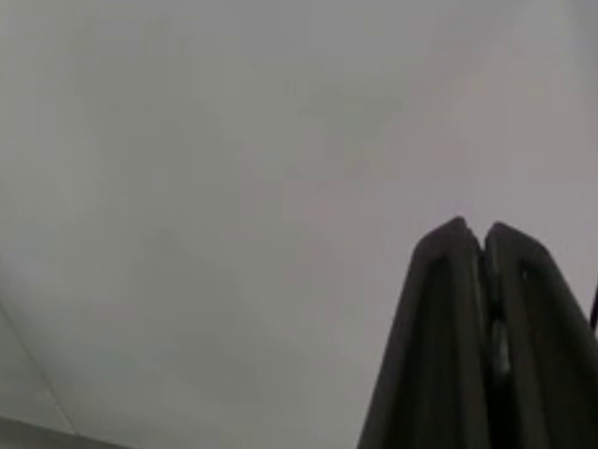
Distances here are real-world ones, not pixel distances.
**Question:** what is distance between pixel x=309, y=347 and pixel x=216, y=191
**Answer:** approximately 13.2 cm

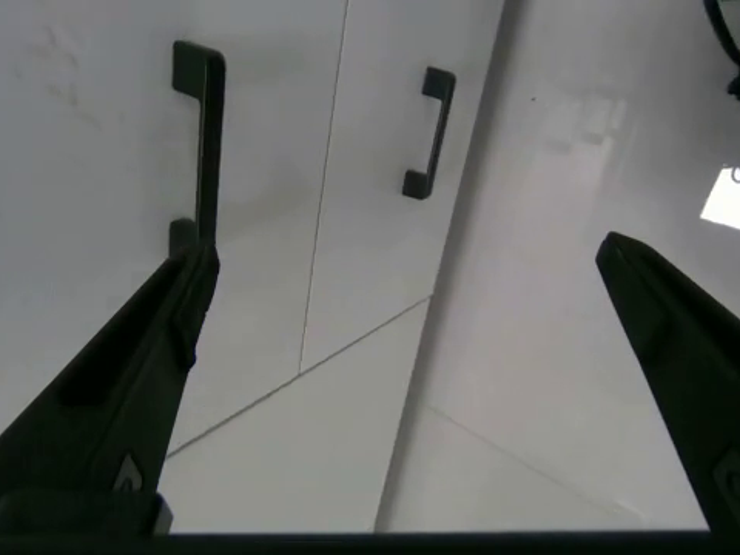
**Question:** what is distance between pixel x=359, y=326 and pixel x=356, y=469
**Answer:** approximately 18.5 cm

